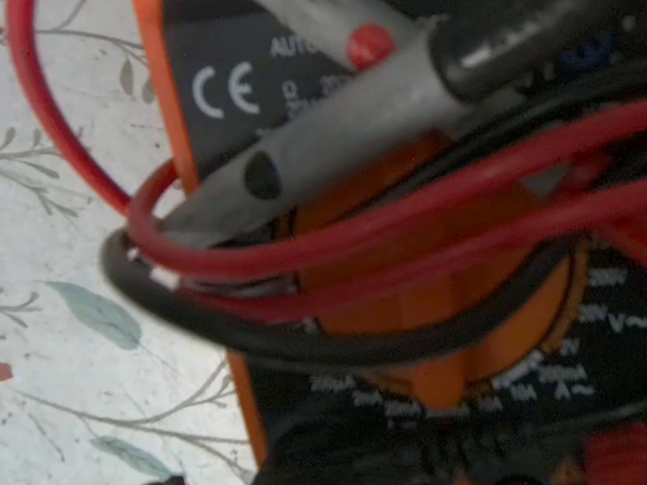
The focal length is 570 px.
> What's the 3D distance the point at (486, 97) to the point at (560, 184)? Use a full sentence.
The straight-line distance between the point at (486, 97) and the point at (560, 184) is 15 millimeters.
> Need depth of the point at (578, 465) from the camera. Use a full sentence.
Looking through the camera, the point at (578, 465) is about 92 millimeters away.
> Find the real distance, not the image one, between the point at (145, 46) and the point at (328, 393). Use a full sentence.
Measured point to point, the point at (145, 46) and the point at (328, 393) are 59 millimeters apart.
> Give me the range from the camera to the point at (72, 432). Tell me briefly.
The scene depth at the point at (72, 432) is 180 millimeters.
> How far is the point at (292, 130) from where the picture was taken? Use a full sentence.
Seen from the camera, the point at (292, 130) lies at a depth of 77 millimeters.
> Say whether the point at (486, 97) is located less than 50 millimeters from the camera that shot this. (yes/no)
no
